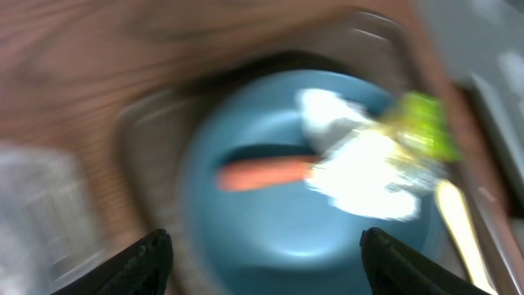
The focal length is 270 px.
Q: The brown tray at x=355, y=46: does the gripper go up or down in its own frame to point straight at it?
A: up
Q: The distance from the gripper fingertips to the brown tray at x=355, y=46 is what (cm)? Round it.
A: 23
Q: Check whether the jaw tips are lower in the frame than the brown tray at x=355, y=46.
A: yes
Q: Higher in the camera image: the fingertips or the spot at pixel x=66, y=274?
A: the fingertips
